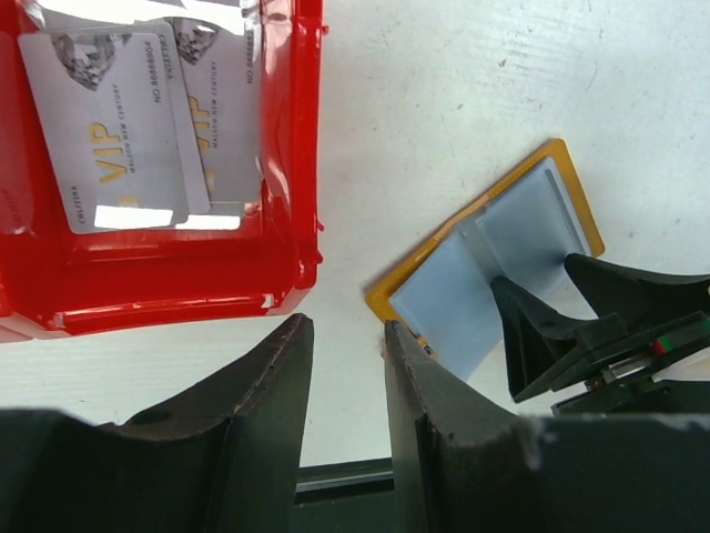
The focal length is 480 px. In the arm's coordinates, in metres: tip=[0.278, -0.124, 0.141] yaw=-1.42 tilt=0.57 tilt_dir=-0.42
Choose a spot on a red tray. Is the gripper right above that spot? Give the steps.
Red tray: pixel (59, 283)
Where the gripper would land: (306, 260)
Gap right in the picture ≈ -0.105 m
Gap up in the picture ≈ -0.015 m
Picture right, in the arm's axes = (cos(yaw), sin(yaw)) = (cos(-1.42), sin(-1.42)) = (0.150, -0.989)
Picture up, in the arm's axes = (-sin(yaw), cos(yaw)) = (0.989, 0.150)
Move = gap right · picture right + gap up · picture up = -0.105 · (0.150, -0.989) + (-0.015) · (0.989, 0.150) = (-0.031, 0.102) m
New position = tip + move = (0.278, -0.124) + (-0.031, 0.102) = (0.247, -0.022) m
Length of the move = √((-0.031)² + 0.102²) = 0.107 m
Lined up (within 0.02 m)? 0.107 ≥ 0.02, so no
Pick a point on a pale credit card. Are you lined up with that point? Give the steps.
Pale credit card: pixel (99, 83)
Where the gripper would land: (306, 260)
Gap right in the picture ≈ -0.074 m
Gap up in the picture ≈ 0.068 m
Picture right, in the arm's axes = (cos(yaw), sin(yaw)) = (cos(-1.42), sin(-1.42)) = (0.150, -0.989)
Picture up, in the arm's axes = (-sin(yaw), cos(yaw)) = (0.989, 0.150)
Move = gap right · picture right + gap up · picture up = -0.074 · (0.150, -0.989) + 0.068 · (0.989, 0.150) = (0.056, 0.083) m
New position = tip + move = (0.278, -0.124) + (0.056, 0.083) = (0.334, -0.041) m
Length of the move = √(0.056² + 0.083²) = 0.100 m
Lined up (within 0.02 m)? 0.100 ≥ 0.02, so no
